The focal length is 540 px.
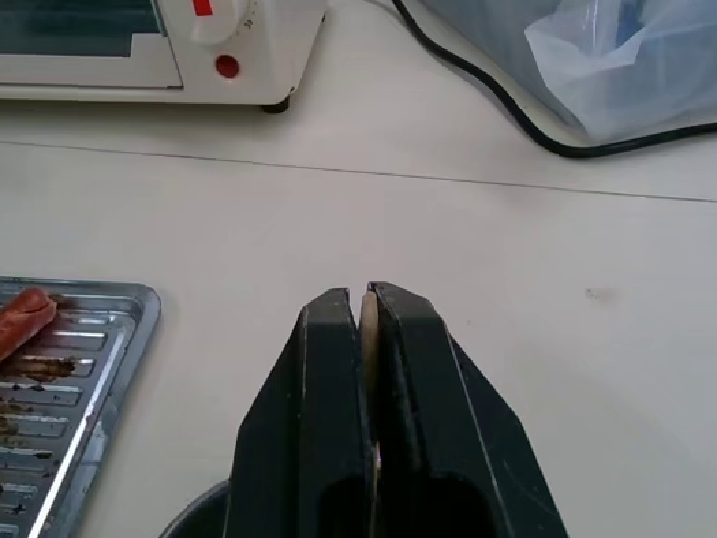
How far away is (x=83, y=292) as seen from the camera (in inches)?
9.35

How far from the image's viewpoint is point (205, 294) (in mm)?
252

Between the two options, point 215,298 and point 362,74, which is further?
point 362,74

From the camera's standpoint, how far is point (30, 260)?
0.886 ft

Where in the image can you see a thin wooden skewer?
(368, 344)

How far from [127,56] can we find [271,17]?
0.295 ft

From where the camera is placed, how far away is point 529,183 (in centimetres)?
30.0

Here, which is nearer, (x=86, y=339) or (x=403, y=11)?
(x=86, y=339)

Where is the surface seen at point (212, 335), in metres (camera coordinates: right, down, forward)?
(-0.065, 0.029, 0.236)

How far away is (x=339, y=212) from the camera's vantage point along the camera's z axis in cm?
29.0

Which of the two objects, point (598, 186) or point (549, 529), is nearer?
point (549, 529)

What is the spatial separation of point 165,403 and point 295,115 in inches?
8.21

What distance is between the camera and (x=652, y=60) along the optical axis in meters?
0.271

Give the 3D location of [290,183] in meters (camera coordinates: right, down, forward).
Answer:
(-0.039, -0.049, 0.307)

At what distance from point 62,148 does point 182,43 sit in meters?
0.118

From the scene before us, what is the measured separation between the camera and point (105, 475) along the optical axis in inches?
7.55

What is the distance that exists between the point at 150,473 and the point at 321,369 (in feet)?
0.510

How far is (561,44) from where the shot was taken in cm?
26.1
